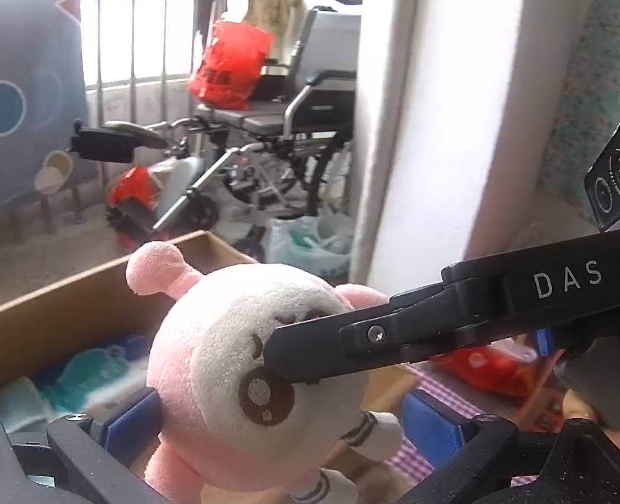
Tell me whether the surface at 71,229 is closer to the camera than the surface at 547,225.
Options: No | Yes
No
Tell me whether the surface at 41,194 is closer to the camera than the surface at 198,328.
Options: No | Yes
No
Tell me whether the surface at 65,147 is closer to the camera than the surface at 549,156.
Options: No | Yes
No
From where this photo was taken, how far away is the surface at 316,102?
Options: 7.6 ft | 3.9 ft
3.9 ft
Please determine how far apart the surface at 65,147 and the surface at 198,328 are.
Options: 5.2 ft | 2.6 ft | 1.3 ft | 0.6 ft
5.2 ft
